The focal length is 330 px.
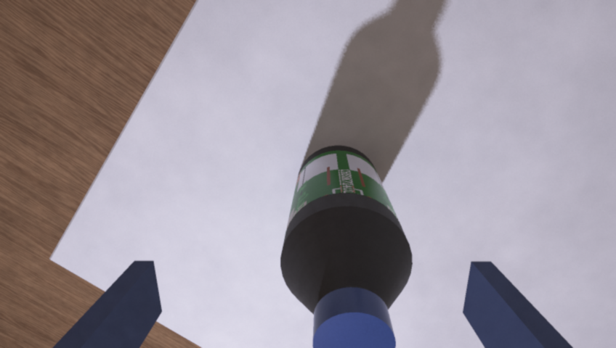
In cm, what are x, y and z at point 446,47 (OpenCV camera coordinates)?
(9.6, -8.8, 22.6)

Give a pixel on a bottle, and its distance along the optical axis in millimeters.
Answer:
[345, 250], 138 millimeters

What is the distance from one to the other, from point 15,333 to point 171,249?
4.689ft

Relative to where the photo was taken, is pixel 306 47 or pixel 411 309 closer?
pixel 306 47

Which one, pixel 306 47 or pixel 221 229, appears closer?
pixel 306 47

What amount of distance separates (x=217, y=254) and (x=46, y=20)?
920 millimetres

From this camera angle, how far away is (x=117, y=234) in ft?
0.955

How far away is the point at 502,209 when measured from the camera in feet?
0.873

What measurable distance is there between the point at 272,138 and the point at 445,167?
13.8 centimetres

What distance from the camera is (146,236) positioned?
0.291m

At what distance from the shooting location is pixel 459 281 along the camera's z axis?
292mm

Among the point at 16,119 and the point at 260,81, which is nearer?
the point at 260,81

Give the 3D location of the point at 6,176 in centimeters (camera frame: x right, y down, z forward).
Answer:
(-91.4, 0.8, 98.9)

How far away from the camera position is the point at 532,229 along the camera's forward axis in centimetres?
27.1

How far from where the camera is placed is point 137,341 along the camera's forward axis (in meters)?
0.102

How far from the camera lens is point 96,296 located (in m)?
1.133

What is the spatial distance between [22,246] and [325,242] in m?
1.347

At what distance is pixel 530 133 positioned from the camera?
244mm
